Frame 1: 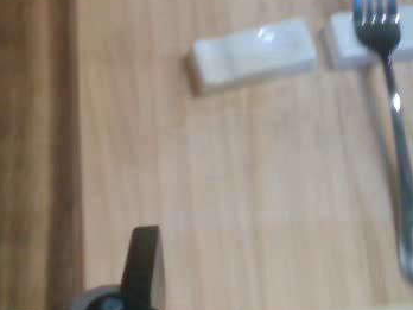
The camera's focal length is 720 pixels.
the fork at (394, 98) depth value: 17.6 inches.
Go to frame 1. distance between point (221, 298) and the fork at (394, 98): 6.4 inches.
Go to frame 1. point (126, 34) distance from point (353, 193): 6.9 inches.
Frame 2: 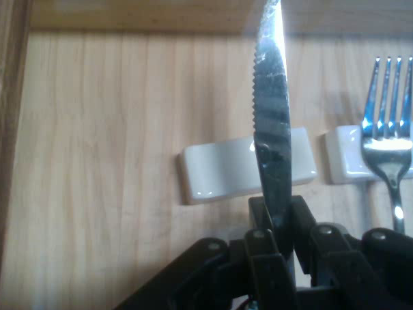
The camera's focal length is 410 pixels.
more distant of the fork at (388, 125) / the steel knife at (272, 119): The fork.
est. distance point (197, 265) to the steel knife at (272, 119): 2.8 inches.
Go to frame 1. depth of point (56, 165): 12.4 inches.
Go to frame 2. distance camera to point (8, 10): 6.0 inches.
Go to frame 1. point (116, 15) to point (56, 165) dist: 7.3 inches.
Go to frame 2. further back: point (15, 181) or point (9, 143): Point (15, 181).
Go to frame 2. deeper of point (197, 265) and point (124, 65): Point (124, 65).
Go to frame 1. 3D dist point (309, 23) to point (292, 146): 3.5 inches.
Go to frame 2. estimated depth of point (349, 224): 9.8 inches.
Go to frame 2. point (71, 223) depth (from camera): 9.4 inches.
